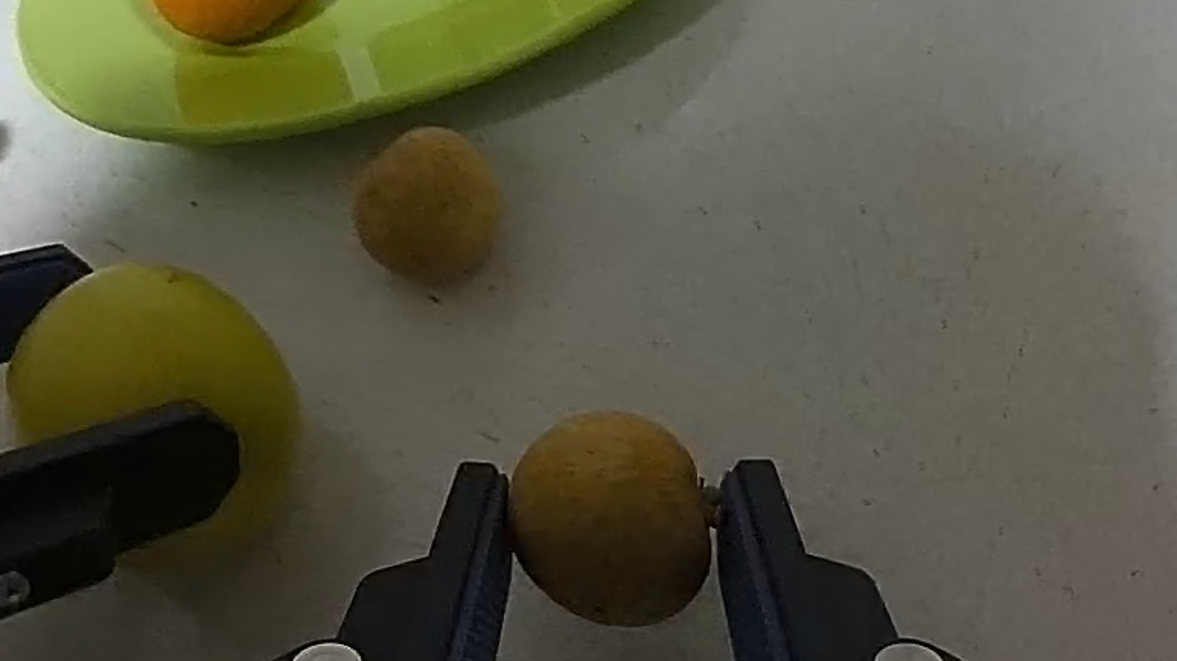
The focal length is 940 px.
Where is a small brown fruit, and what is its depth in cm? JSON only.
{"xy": [612, 518], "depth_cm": 10.7}
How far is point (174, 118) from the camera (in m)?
0.189
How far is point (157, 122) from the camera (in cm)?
18.8
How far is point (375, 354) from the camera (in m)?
0.171
